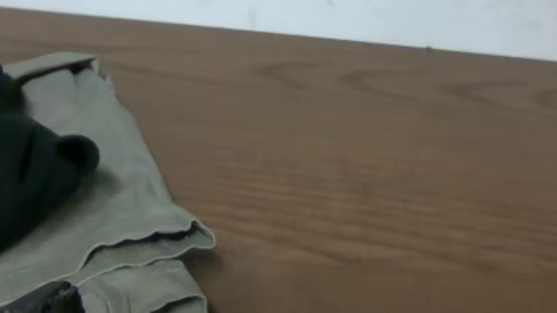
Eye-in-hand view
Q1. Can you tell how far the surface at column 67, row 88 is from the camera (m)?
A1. I'd say 0.377 metres.

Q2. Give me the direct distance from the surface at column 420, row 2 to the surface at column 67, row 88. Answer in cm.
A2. 38.1 centimetres

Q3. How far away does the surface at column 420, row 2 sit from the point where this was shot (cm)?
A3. It's about 56.2 centimetres away.

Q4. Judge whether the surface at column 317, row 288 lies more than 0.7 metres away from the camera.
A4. Nope.

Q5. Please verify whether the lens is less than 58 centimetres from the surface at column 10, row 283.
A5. Yep.

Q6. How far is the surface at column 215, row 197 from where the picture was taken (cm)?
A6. Depth: 37.0 centimetres.

